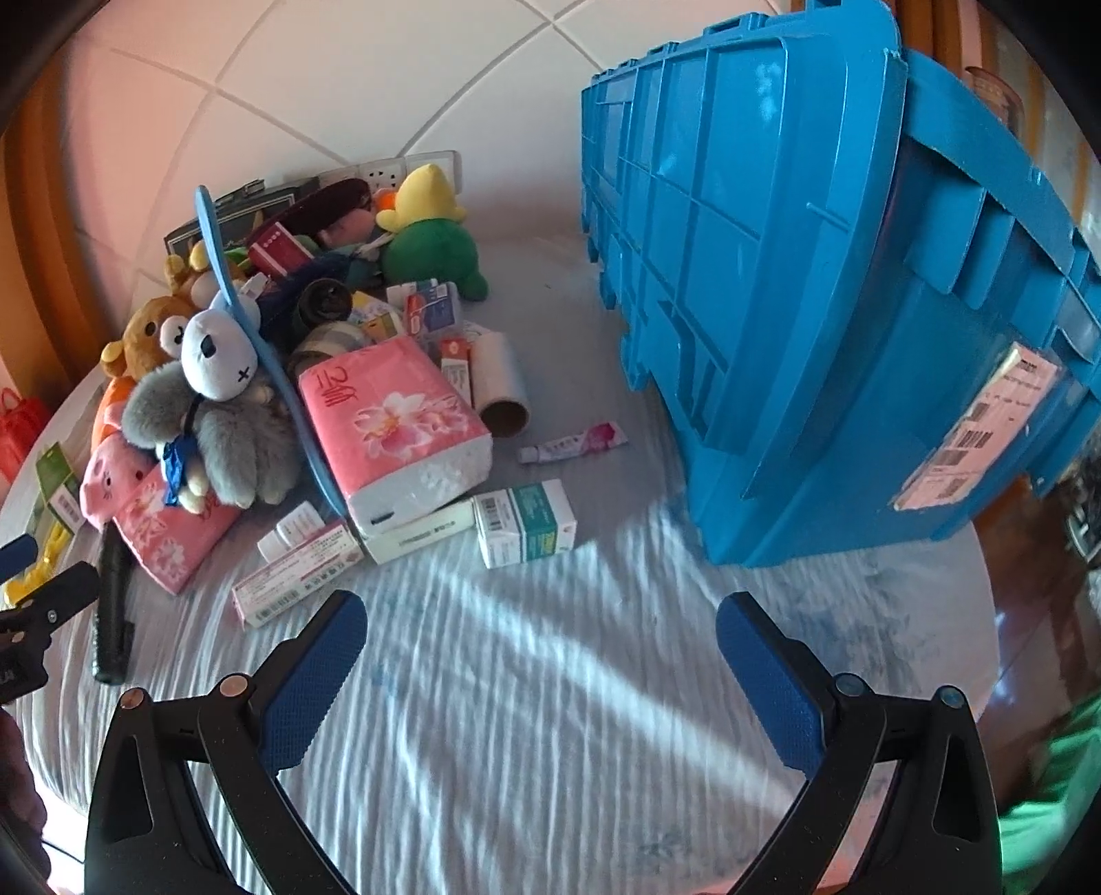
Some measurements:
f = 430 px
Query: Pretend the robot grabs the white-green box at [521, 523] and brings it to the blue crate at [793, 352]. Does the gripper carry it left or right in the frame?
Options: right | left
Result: right
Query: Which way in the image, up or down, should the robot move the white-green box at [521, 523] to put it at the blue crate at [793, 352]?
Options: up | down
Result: up
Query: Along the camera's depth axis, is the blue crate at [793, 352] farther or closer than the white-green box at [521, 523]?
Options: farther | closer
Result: closer
